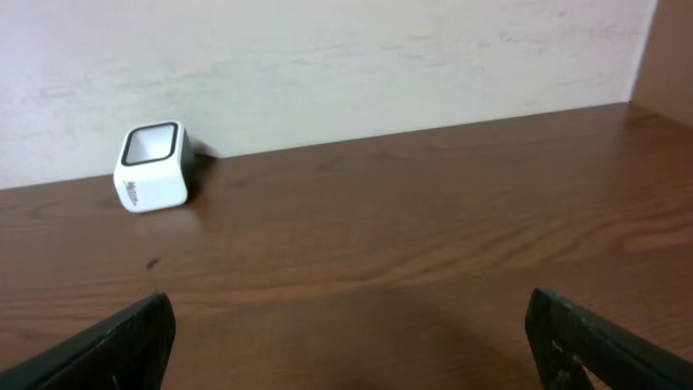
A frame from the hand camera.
**Question:** how far between the spot at pixel (357,164) and the spot at pixel (66,349)
Answer in centimeters. No need to be exact.
**Answer:** 48 cm

**Question:** distance from camera to the spot at pixel (513,161) in centimeters? No need to be exact.
**Answer:** 48 cm

**Question:** What distance is the spot at pixel (66,349) from the camera at in centimeters? No need to be exact.
**Answer:** 7 cm

